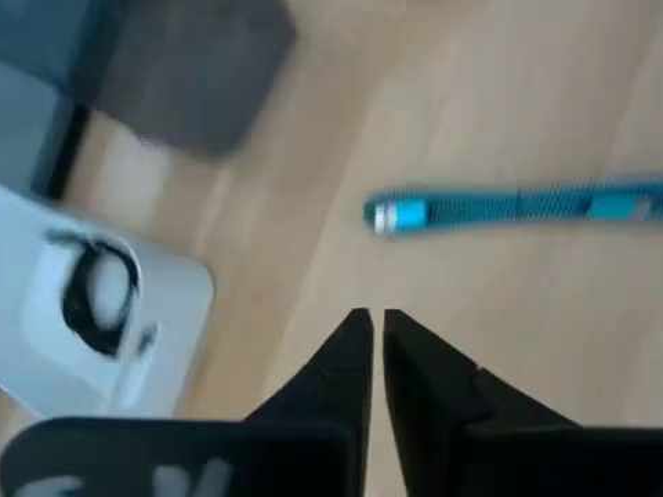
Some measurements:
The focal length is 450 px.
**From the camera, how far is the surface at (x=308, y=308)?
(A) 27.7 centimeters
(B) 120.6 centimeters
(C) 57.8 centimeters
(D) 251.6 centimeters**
A

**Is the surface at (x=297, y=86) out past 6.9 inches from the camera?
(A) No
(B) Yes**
B

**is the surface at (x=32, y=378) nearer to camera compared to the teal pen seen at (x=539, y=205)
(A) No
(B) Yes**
A

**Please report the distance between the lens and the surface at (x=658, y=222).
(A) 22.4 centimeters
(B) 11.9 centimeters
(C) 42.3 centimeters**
A

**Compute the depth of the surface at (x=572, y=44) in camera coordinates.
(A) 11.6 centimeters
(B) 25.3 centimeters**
B

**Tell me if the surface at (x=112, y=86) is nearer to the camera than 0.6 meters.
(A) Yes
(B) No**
A

